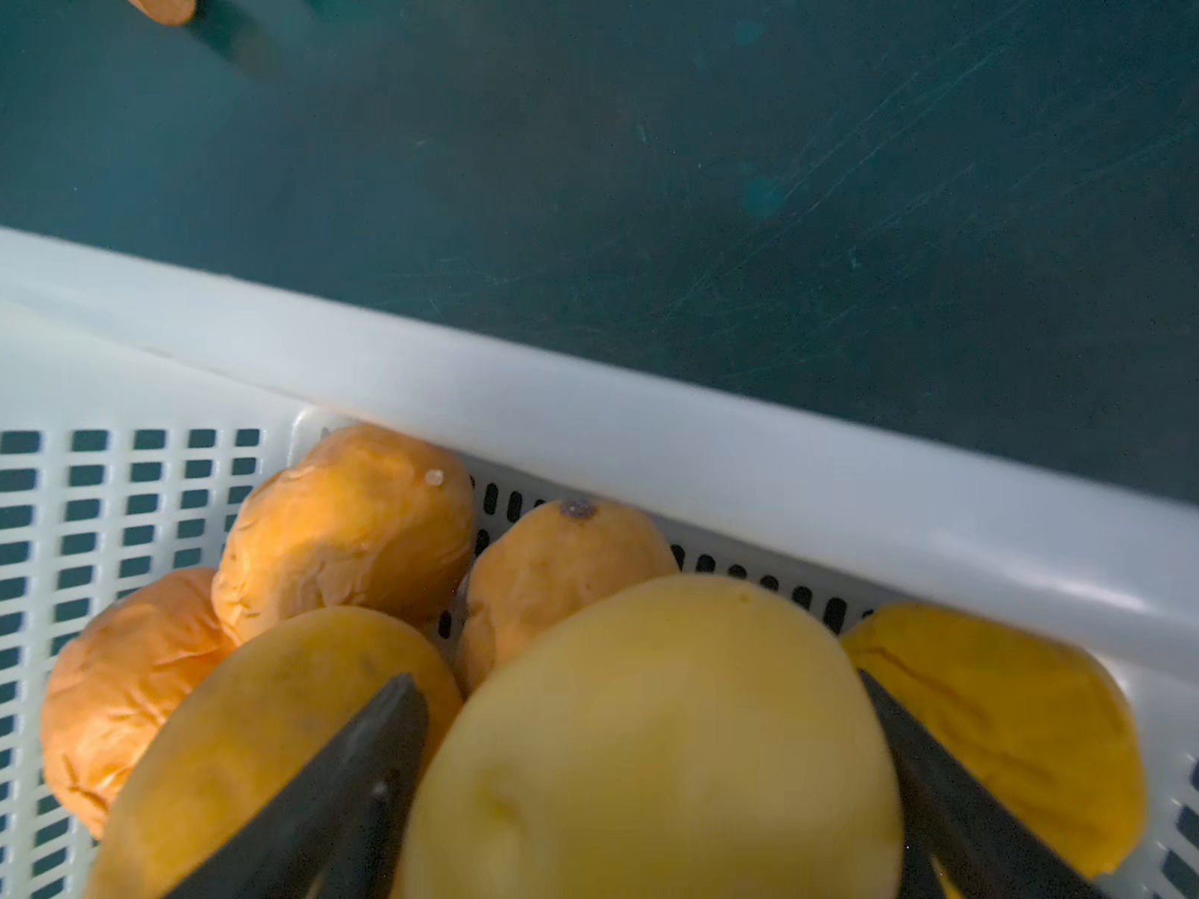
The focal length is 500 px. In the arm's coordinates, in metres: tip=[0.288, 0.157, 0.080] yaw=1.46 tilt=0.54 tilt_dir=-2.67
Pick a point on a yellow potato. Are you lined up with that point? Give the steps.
Yellow potato: at (659, 739)
Spot straight below the gripper: (619, 713)
Error right in the picture ~ 0.013 m
Error up in the picture ~ 0.015 m (measured in the arm's xy plane; from this camera angle, the point appears below the landing spot)
Picture right, in the arm's axes = (cos(yaw), sin(yaw)) = (cos(1.46), sin(1.46)) = (0.111, 0.994)
Picture up, in the arm's axes = (-sin(yaw), cos(yaw)) = (-0.994, 0.111)
Move = error right * picture right + error up * picture up = 0.013 * (0.111, 0.994) + 0.015 * (-0.994, 0.111) = (-0.013, 0.015) m
Target = tip + move = (0.288, 0.157) + (-0.013, 0.015) = (0.275, 0.172) m
Length of the move = sqrt((-0.013)**2 + 0.015**2) = 0.01985 m
Lined up (within 0.02 m)? 0.01985 < 0.02, so yes
